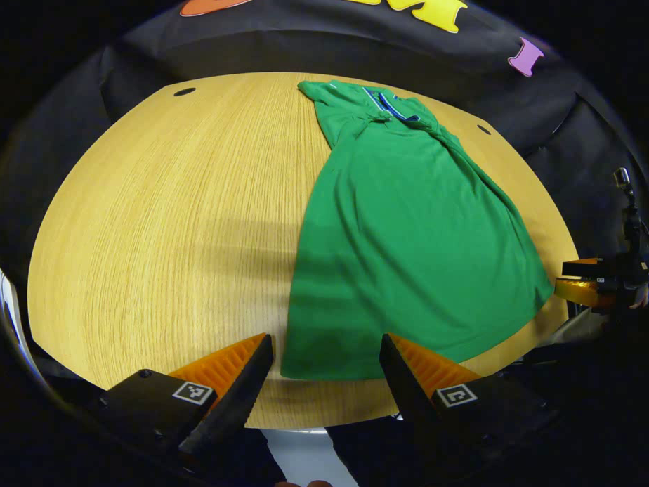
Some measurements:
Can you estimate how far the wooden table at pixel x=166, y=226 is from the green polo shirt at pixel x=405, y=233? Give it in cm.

23.4

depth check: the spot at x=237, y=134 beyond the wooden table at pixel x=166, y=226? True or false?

True

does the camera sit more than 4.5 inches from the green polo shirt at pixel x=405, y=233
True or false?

True

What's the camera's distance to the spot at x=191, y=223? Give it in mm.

184

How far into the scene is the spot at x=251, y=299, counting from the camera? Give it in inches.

6.4

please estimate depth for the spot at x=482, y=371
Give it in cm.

15.4

